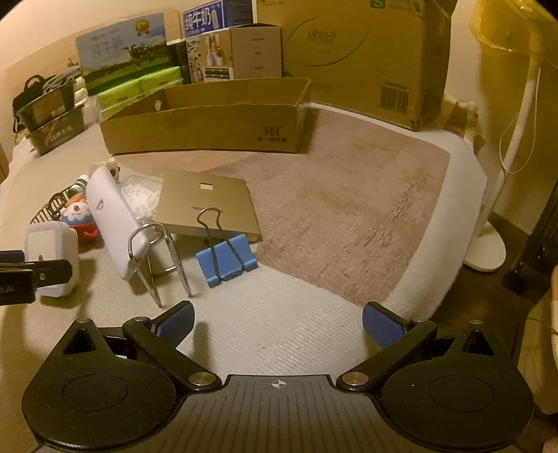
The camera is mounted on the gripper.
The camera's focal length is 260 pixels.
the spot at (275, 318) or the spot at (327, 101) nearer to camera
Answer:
the spot at (275, 318)
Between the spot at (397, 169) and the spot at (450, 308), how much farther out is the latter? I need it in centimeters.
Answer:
about 36.5 cm
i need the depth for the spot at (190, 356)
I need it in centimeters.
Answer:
about 14.8 cm
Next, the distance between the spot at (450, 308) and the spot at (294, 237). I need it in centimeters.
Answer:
about 71.6 cm
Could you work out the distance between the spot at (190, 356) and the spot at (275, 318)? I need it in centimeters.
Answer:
about 6.2 cm
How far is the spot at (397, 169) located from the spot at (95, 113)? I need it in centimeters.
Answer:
about 81.0 cm
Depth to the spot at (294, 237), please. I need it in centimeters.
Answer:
about 22.0 cm
